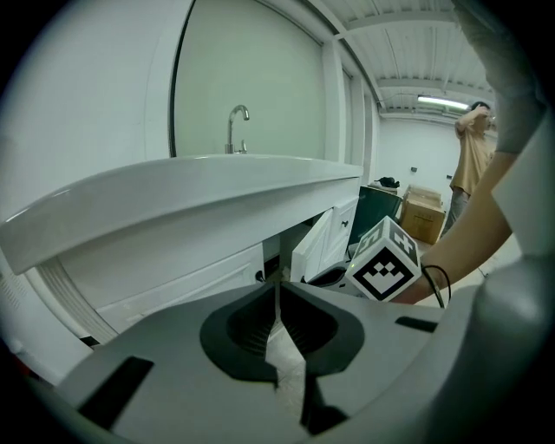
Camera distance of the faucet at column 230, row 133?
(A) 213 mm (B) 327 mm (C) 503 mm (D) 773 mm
C
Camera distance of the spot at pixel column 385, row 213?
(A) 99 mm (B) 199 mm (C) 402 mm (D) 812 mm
D
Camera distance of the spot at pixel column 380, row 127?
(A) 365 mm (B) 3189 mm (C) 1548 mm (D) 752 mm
B
